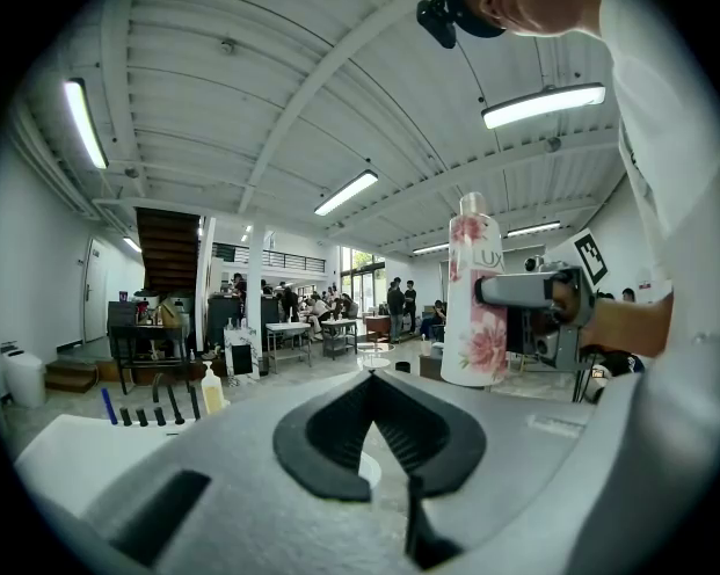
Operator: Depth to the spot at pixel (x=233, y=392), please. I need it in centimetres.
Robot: 178.9 cm
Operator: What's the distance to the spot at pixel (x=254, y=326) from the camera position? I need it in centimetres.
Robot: 260.0 cm
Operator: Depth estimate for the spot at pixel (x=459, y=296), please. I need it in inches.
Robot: 6.3 in
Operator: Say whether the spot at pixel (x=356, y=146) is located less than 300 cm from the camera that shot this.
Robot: Yes
